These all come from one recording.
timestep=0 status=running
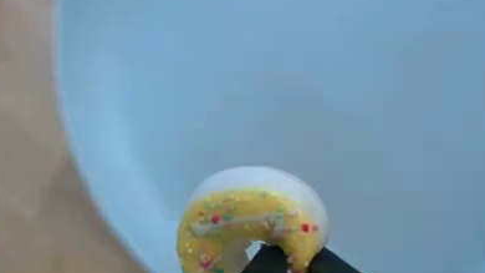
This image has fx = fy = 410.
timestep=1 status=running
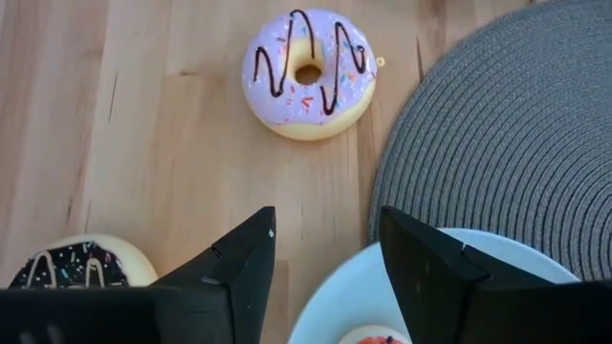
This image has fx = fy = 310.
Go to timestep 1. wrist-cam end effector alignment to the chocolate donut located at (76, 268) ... 132 millimetres left, then 50 millimetres down
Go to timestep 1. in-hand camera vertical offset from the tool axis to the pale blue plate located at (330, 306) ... 82 millimetres down
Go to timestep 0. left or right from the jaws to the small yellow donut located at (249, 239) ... left
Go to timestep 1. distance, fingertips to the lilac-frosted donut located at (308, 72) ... 129 millimetres
